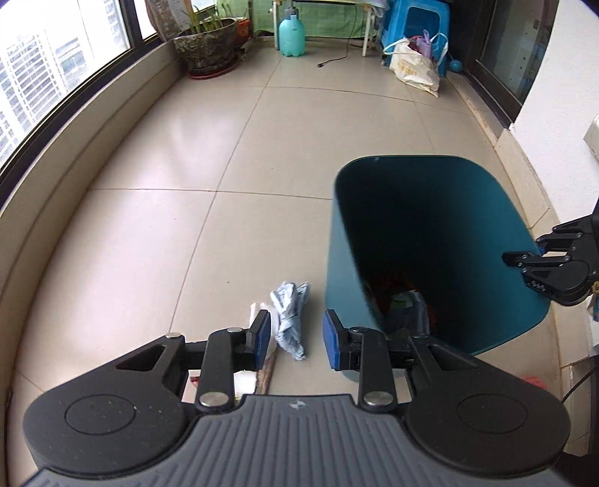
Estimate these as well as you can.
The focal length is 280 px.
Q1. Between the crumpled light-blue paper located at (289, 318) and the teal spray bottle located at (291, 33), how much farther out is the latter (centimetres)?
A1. 59.0

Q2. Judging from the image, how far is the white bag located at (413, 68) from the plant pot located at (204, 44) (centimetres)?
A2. 88.0

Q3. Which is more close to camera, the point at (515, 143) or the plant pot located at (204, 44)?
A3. point at (515, 143)

